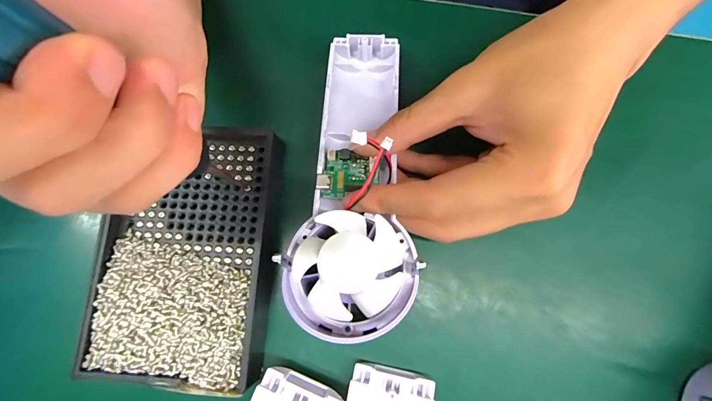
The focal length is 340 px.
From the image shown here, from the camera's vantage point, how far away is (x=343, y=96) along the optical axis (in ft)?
0.703

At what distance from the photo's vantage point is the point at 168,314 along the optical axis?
174mm

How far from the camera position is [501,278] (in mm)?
188

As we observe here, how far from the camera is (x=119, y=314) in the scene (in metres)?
0.173

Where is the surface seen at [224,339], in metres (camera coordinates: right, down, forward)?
(-0.067, 0.070, 0.171)

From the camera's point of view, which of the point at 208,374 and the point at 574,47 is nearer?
the point at 574,47

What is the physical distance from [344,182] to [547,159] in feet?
0.310

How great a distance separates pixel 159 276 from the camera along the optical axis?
18.1 centimetres

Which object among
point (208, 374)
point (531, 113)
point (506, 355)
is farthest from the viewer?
point (506, 355)

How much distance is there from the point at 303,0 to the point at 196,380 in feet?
0.790

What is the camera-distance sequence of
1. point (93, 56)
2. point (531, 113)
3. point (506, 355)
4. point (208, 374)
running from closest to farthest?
point (93, 56) → point (531, 113) → point (208, 374) → point (506, 355)

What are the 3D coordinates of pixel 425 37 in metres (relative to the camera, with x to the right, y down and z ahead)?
(0.047, -0.110, 0.227)

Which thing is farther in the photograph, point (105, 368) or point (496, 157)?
point (105, 368)

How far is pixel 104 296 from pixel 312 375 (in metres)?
0.117

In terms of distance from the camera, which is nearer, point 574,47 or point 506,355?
point 574,47

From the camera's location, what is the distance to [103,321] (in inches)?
6.81

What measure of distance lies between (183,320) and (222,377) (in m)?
0.035

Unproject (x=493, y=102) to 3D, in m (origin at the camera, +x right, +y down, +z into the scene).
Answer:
(0.060, -0.043, 0.147)

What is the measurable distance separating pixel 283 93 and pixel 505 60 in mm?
140

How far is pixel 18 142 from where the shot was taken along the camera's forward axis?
0.237 ft

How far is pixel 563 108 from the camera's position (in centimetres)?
13.2

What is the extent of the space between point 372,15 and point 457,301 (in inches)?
7.59

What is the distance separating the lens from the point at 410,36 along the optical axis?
0.227m
